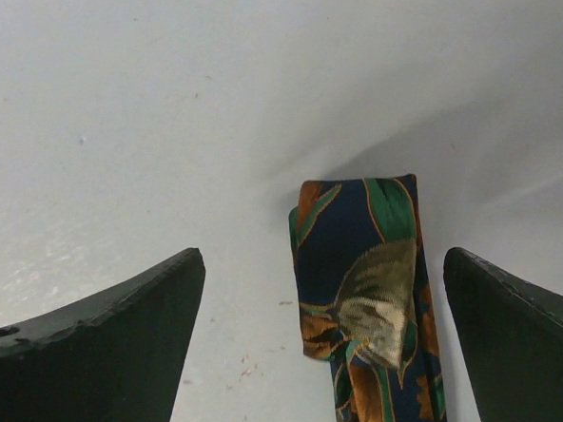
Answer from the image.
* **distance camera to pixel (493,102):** 14.7 centimeters
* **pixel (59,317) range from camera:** 9.0 centimeters
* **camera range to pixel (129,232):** 18.6 centimeters
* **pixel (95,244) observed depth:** 19.0 centimeters
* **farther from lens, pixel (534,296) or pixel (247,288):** pixel (247,288)
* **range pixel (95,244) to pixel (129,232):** 1.8 centimeters
